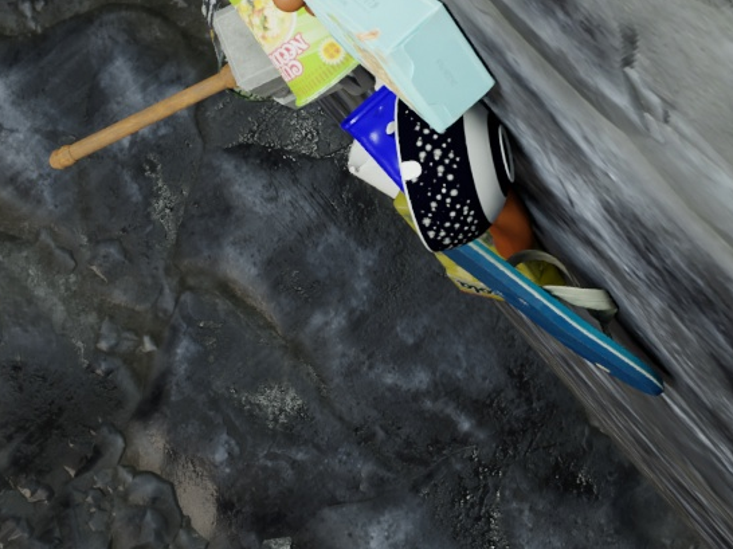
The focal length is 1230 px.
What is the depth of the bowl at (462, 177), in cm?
88.3
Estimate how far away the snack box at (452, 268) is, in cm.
125.2
